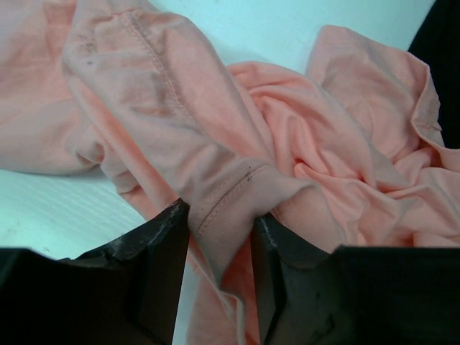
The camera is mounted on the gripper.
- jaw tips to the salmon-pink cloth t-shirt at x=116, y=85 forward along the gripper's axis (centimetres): 3.1
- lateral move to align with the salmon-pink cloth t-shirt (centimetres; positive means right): -4.7
